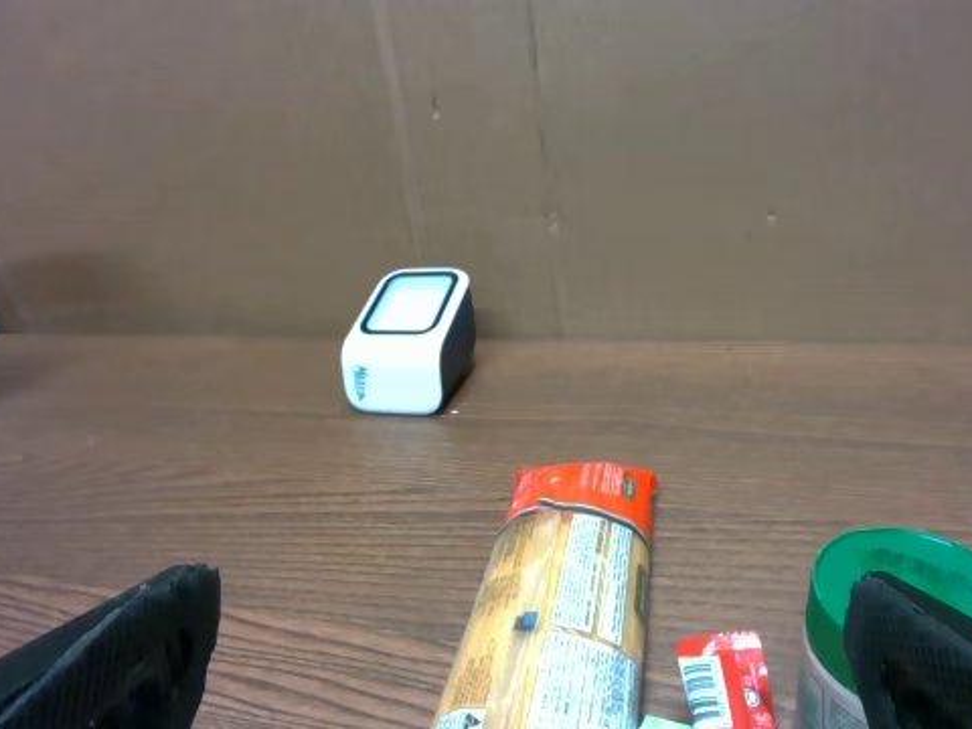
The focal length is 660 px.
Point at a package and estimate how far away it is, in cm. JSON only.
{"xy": [551, 646], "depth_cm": 27.3}
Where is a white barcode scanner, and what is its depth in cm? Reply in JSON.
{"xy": [412, 337], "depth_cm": 53.2}
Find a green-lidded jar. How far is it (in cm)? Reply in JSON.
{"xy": [930, 559], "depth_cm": 23.0}
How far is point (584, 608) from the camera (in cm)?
29.1
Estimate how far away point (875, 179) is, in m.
0.517
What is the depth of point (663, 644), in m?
0.310
